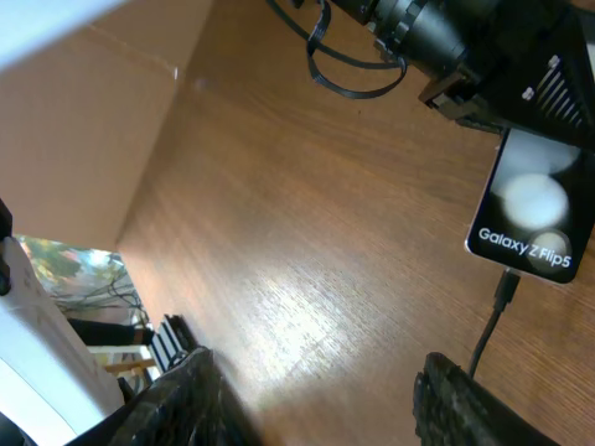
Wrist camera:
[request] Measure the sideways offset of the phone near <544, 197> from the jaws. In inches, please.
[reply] 4.9 inches to the right
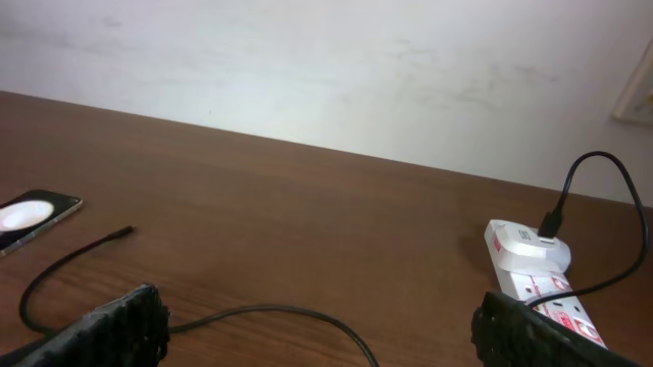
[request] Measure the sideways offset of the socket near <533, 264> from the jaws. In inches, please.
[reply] 8.2 inches to the right
